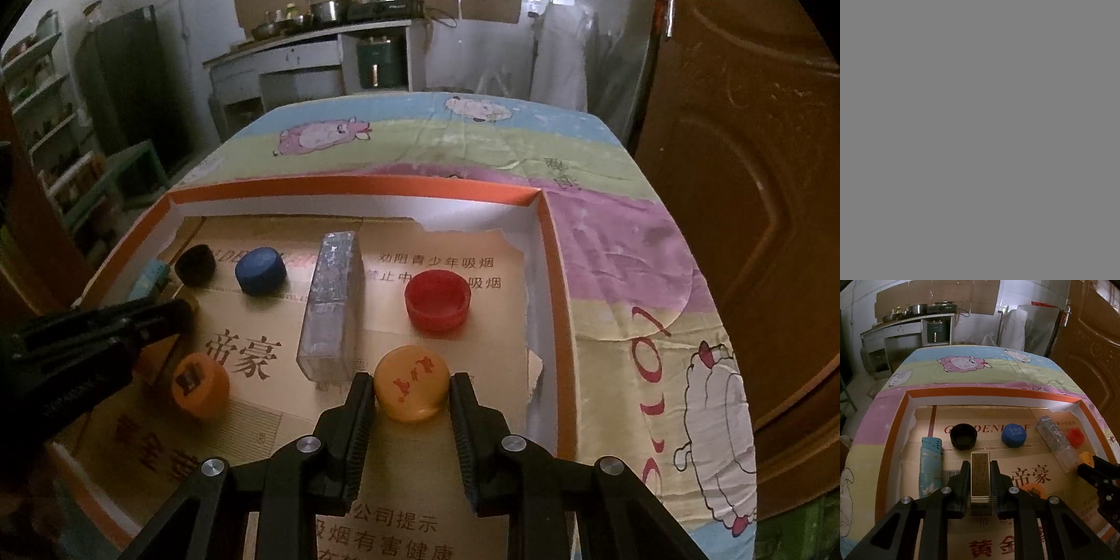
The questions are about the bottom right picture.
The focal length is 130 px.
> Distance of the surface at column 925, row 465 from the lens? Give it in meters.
0.111m
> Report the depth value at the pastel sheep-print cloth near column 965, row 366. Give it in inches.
11.5in
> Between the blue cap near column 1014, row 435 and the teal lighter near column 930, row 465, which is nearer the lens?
the teal lighter
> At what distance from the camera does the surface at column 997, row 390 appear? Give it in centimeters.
17.9cm
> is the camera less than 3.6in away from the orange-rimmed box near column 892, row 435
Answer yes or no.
no
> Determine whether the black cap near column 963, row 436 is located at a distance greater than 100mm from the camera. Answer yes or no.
yes
